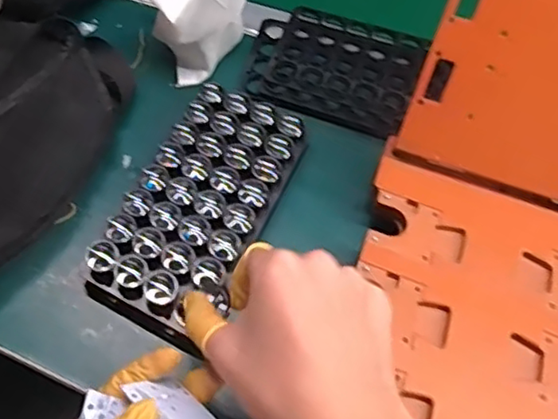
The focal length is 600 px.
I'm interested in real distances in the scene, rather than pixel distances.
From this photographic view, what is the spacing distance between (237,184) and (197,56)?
14.1 centimetres

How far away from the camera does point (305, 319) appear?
301 millimetres

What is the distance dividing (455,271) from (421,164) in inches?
3.34

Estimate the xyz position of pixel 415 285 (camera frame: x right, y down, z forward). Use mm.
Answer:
(86, 47, 427)

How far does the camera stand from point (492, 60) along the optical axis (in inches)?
16.94

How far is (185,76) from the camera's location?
0.525 meters

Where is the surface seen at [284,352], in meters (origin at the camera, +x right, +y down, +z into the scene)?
(0.000, 0.065, 0.297)

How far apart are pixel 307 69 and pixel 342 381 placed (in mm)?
309

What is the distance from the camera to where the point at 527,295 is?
17.04 inches

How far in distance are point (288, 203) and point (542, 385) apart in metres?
0.195

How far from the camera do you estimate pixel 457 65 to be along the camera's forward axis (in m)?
0.435

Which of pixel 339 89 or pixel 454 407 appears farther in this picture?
pixel 339 89

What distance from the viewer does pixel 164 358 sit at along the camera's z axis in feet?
1.149

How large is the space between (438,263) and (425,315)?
3.9cm

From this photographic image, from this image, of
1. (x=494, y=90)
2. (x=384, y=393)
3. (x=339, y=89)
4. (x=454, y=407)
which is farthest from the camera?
(x=339, y=89)

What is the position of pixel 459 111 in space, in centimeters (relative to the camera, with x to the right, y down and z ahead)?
(12.4, -7.1, 44.4)

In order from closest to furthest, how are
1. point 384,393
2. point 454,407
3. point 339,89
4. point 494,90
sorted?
point 384,393 → point 454,407 → point 494,90 → point 339,89

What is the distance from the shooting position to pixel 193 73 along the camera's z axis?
1.721ft

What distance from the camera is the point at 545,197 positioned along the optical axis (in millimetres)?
456

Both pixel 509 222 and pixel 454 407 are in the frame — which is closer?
pixel 454 407

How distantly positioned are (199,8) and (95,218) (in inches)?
7.45

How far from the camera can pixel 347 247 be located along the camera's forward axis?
47.5cm

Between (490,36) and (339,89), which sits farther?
(339,89)
